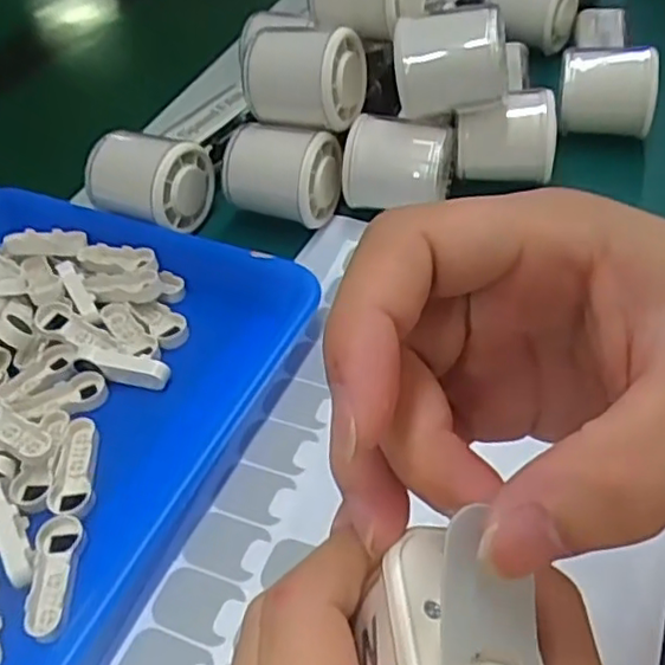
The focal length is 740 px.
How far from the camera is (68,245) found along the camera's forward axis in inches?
17.50

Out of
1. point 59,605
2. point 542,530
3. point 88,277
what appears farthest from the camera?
point 88,277

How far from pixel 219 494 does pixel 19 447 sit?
0.10 m

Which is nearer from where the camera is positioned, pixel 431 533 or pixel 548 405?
pixel 431 533

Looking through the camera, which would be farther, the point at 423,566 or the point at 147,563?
the point at 147,563

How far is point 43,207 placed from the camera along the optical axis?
46.1 cm

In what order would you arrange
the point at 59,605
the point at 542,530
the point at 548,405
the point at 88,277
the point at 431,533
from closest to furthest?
the point at 542,530 → the point at 431,533 → the point at 548,405 → the point at 59,605 → the point at 88,277

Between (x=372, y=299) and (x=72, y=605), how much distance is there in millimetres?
234

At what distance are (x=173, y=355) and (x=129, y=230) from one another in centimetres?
9.4

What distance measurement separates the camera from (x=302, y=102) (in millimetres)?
434

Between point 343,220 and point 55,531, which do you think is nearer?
point 55,531

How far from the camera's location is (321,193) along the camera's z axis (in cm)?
43.9

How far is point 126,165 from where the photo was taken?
1.453 feet

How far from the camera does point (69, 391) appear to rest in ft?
1.26

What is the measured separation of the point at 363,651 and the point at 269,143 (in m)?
0.34

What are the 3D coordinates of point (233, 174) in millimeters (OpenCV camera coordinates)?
(-59, -95, 447)

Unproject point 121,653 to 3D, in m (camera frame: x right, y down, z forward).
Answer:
(-0.082, 0.124, 0.296)

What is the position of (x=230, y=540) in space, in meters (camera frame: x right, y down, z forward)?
(-0.044, 0.089, 0.323)

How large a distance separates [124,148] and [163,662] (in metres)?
0.29

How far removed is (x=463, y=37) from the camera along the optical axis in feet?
1.38

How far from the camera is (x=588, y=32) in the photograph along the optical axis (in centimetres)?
59.1

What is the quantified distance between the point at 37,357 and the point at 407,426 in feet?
0.97

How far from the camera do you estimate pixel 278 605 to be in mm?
160
